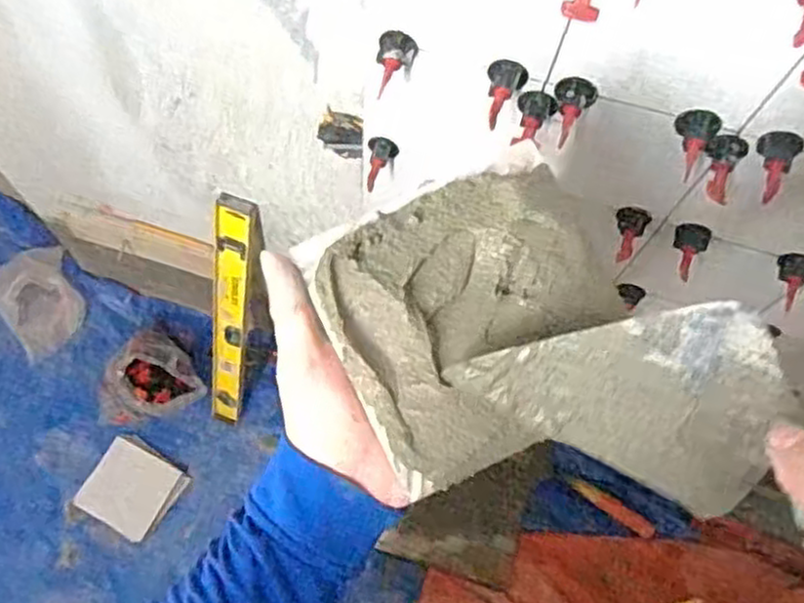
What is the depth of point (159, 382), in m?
1.39
